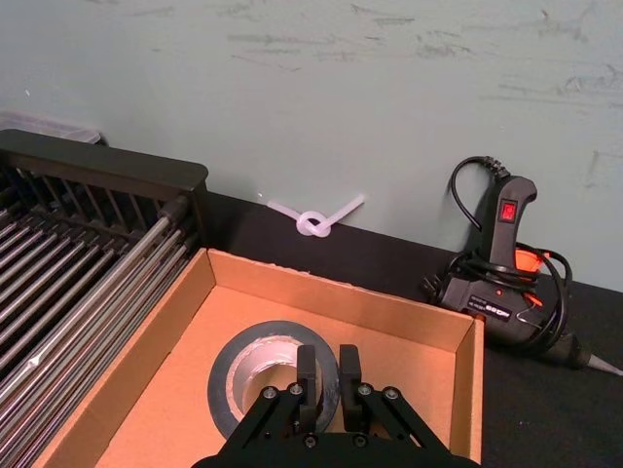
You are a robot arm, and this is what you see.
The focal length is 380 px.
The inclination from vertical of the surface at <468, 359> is 6 degrees.
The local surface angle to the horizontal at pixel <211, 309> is 2 degrees.
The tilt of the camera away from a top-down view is 48 degrees.
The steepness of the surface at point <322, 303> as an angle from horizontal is 87 degrees.
